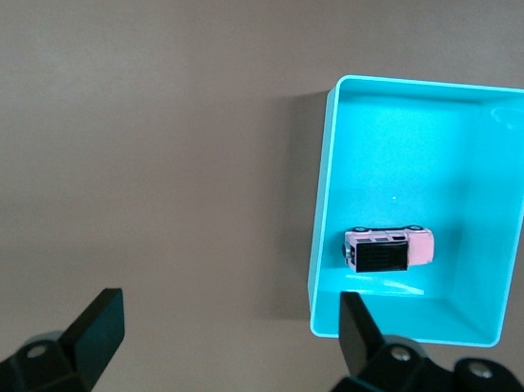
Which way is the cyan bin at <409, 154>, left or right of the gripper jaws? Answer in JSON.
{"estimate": "right"}
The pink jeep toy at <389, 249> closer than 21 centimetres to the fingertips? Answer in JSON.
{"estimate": false}
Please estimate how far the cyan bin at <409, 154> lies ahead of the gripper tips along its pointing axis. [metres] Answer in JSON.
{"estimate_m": 0.37}
